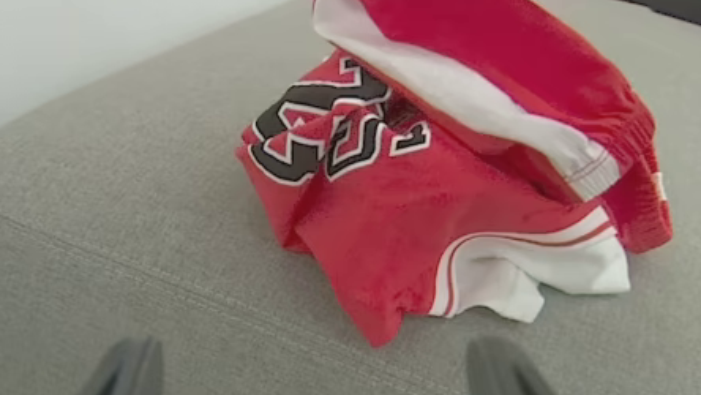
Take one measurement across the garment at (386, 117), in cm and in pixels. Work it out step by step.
Real size ~ 17.3 cm
Opposite edges: (243, 167), (589, 47)
Size in the image = sqrt((589 - 243)**2 + (167 - 47)**2) = 366 px
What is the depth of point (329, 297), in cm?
39.2
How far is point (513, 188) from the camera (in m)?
0.35
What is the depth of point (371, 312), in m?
0.35
